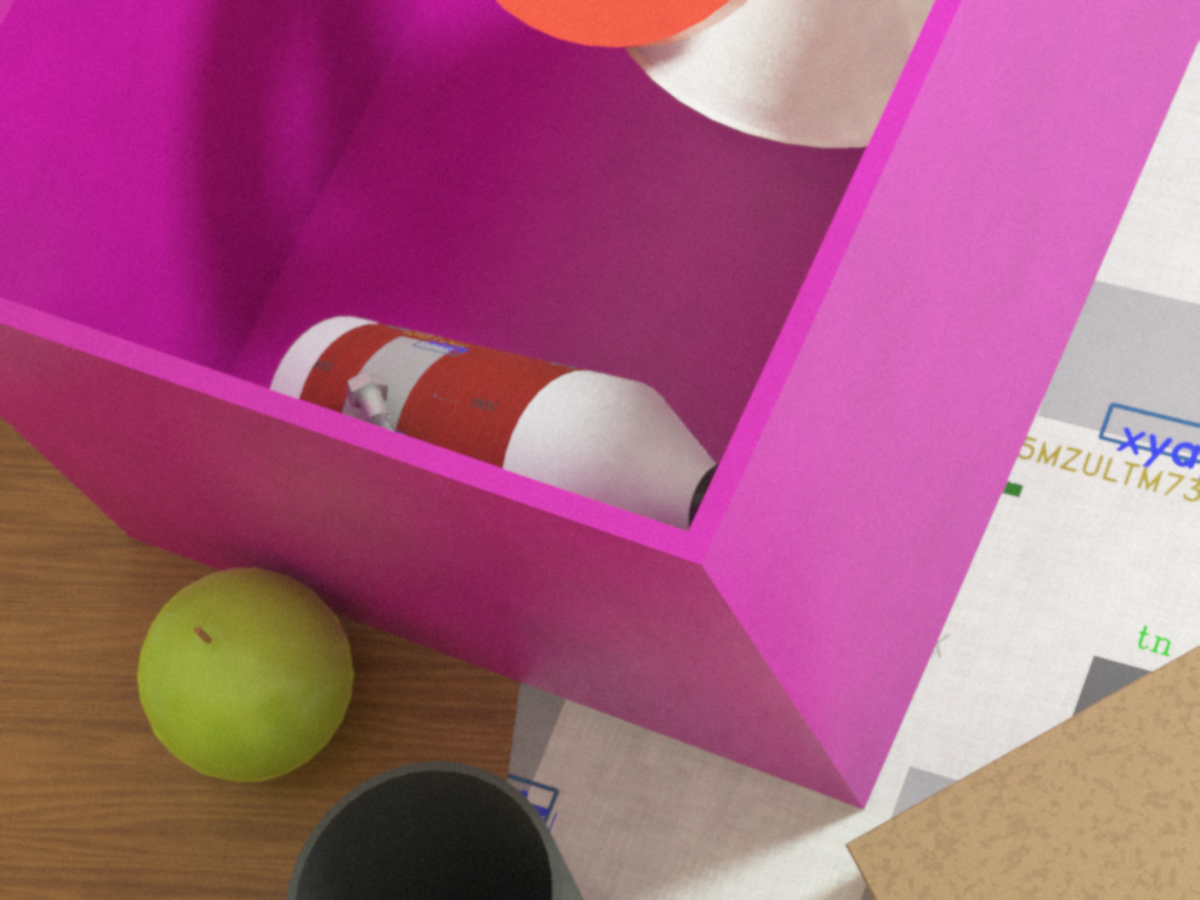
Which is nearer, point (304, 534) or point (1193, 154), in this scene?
point (304, 534)

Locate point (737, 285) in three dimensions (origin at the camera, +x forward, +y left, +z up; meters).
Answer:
(1.144, -0.049, 0.059)

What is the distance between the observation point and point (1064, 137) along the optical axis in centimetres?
103.2

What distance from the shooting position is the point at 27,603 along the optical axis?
1176mm

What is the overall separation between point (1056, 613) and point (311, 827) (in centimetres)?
26.7

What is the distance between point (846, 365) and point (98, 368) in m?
0.225

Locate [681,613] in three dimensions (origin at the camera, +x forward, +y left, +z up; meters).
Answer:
(0.921, -0.023, -0.047)

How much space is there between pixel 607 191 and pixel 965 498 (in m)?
0.203

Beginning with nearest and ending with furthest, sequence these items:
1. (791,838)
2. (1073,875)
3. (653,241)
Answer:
(1073,875)
(791,838)
(653,241)

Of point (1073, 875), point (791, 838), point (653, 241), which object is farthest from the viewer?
point (653, 241)

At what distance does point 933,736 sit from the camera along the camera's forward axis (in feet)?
3.475

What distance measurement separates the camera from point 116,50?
106.4cm

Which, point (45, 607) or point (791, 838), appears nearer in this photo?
point (791, 838)

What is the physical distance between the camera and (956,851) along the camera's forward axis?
3.300ft

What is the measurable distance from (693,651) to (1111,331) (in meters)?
0.230

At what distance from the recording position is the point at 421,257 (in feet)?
3.891

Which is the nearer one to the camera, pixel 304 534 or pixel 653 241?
pixel 304 534

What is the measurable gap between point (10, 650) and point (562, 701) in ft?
0.705

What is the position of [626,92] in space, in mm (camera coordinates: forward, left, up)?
(1191, -10, 133)

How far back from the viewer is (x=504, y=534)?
926 millimetres

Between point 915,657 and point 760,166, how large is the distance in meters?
0.207

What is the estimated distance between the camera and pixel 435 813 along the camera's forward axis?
1.010 meters

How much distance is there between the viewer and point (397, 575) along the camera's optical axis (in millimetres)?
1038
